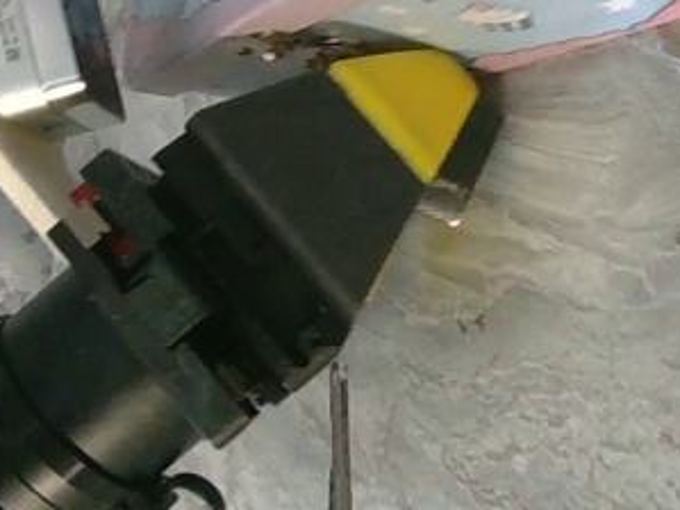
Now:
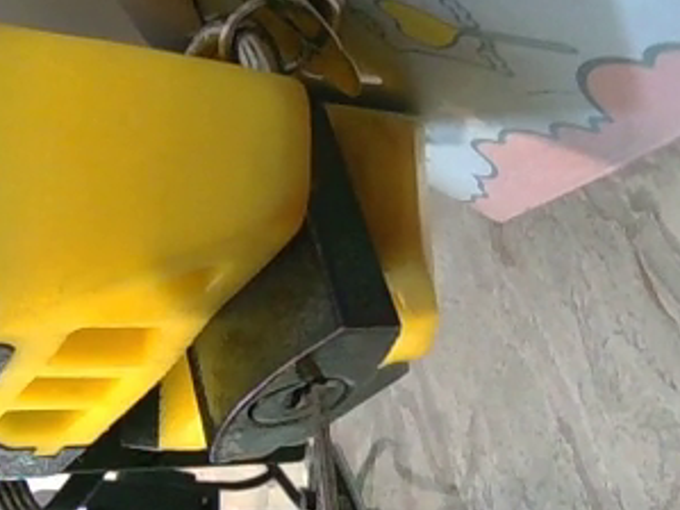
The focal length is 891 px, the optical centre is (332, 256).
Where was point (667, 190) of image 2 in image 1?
hidden
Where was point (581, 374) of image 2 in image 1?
hidden
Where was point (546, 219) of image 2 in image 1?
hidden
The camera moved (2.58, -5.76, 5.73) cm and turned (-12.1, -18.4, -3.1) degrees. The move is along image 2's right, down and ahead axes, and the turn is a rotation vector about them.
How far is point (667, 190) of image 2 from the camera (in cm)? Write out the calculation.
Same point in image 1: hidden, so can't triangulate
Depth: about 20.5 cm
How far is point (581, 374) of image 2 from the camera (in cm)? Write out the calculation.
Same point in image 1: hidden, so can't triangulate
Depth: about 24.0 cm
